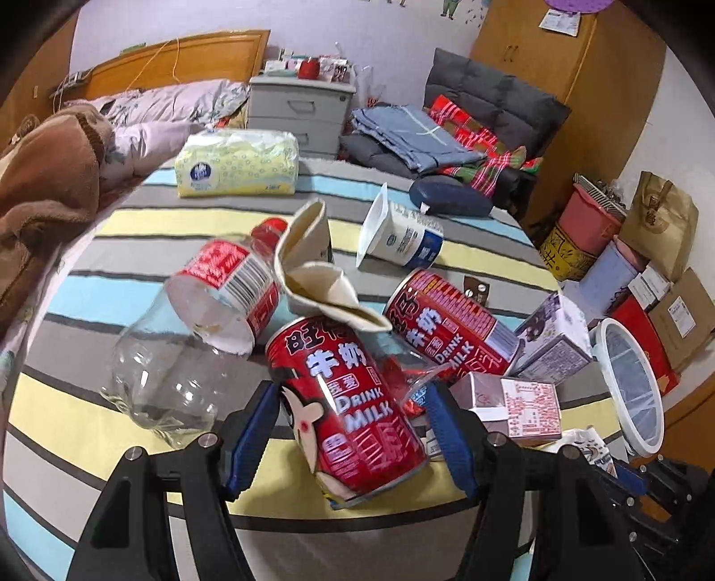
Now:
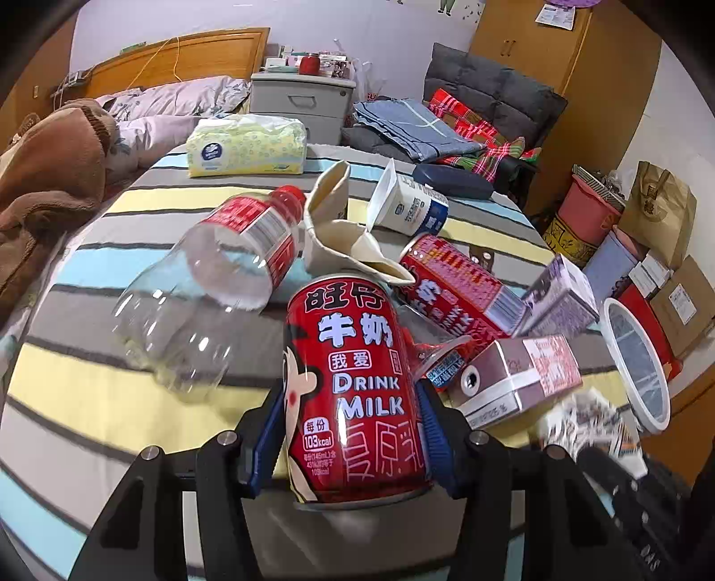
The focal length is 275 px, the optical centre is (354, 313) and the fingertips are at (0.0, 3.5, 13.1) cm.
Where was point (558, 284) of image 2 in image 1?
[552, 326]
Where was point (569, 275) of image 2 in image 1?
[564, 315]
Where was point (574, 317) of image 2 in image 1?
[565, 361]
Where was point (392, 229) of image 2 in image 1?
[384, 258]
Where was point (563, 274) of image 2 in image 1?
[558, 315]
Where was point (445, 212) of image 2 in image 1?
[439, 242]
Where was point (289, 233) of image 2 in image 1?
[271, 279]
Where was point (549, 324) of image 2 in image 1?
[540, 367]
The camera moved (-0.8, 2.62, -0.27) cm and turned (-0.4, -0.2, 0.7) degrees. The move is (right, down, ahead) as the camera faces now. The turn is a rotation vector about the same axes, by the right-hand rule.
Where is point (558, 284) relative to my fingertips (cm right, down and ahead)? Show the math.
In image 1: (552, 326)
Lens distortion: too large to triangulate
Estimated depth ≈ 14.9 cm
Right of the camera ≈ 13.9 cm
Down from the camera ≈ -2.0 cm
Offset = (right, down, depth) - fingertips = (13.9, -2.0, 14.9) - (0.0, 3.5, 13.1) = (13.9, -5.5, 1.8) cm
If I closed now, would that point be between the fingertips? no
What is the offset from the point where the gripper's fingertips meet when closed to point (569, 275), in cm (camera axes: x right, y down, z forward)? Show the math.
In image 1: (564, 315)
Lens distortion: too large to triangulate
Estimated depth ≈ 14.7 cm
Right of the camera ≈ 15.0 cm
Down from the camera ≈ -2.7 cm
Offset = (right, down, depth) - fingertips = (15.0, -2.7, 14.7) - (0.0, 3.5, 13.1) = (15.0, -6.2, 1.6) cm
If I closed now, would that point be between the fingertips? no
